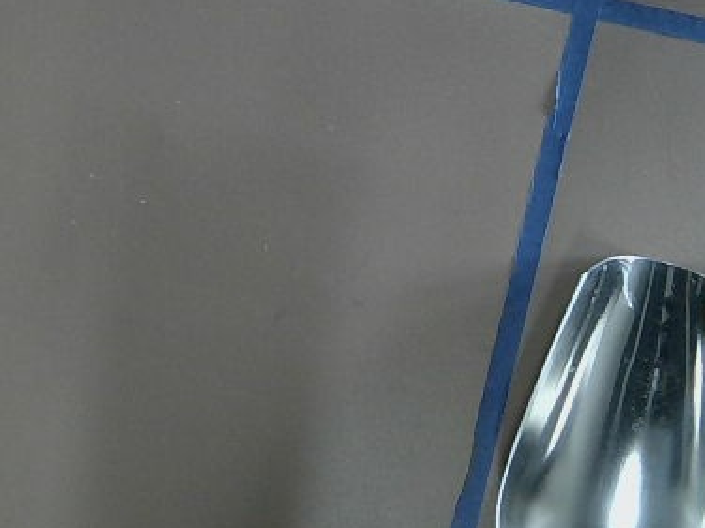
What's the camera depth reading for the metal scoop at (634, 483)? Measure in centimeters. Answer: 33.5
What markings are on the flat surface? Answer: Blue stripes that meet near the top right
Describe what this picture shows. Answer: A shiny, curved metal object, possibly a scoop, is partly in view at the lower right over a plain grey-brown surface with blue lines on it.
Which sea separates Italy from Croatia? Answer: The Adriatic Sea
